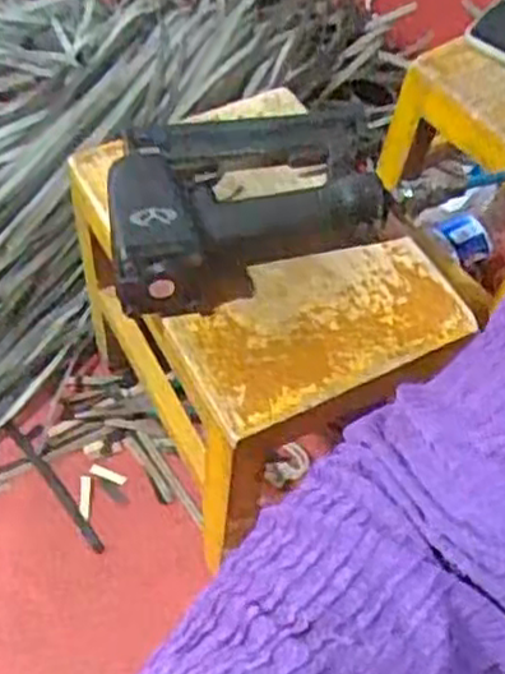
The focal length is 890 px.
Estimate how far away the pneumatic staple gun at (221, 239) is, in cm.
63.3
